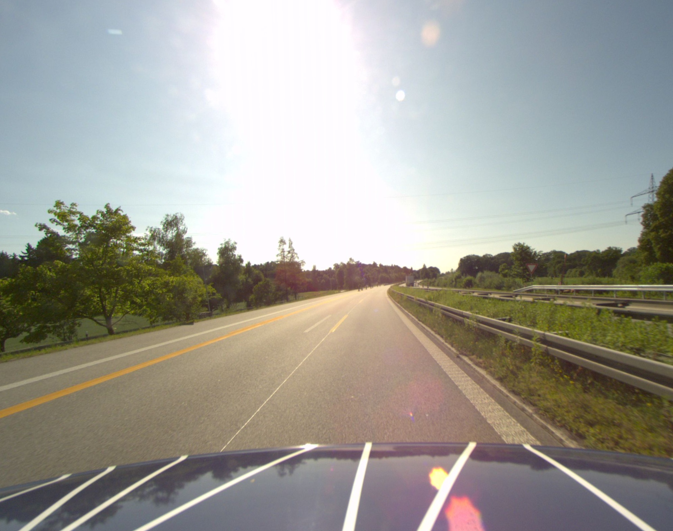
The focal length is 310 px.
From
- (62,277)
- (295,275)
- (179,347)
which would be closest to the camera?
(179,347)

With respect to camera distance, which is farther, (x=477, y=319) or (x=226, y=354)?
(x=226, y=354)

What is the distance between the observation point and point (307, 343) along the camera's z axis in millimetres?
9016

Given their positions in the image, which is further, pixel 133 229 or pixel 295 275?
pixel 295 275

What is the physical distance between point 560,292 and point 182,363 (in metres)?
27.3

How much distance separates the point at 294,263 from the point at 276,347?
37224mm

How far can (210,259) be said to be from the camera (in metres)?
57.5

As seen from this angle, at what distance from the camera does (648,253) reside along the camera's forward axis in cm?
6203

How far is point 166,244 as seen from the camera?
47.2m

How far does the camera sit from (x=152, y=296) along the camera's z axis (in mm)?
16405

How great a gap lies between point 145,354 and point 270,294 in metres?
30.5

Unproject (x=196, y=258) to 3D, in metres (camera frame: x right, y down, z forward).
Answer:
(-22.68, -0.92, 53.88)

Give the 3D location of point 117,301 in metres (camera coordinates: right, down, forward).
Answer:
(-10.27, 1.78, 15.76)

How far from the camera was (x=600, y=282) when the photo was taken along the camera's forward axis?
22.8m

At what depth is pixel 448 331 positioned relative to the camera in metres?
8.20

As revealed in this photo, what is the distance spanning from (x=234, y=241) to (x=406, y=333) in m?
61.9

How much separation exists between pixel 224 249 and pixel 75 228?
53.9 metres

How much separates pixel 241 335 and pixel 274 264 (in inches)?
1455

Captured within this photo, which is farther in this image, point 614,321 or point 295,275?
point 295,275

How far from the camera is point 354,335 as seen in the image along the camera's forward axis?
32.9 ft

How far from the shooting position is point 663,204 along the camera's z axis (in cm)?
6057

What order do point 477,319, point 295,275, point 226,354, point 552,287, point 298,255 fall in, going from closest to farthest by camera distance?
point 477,319 < point 226,354 < point 552,287 < point 295,275 < point 298,255

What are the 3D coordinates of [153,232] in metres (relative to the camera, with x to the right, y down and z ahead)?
(-25.47, -4.47, 47.09)
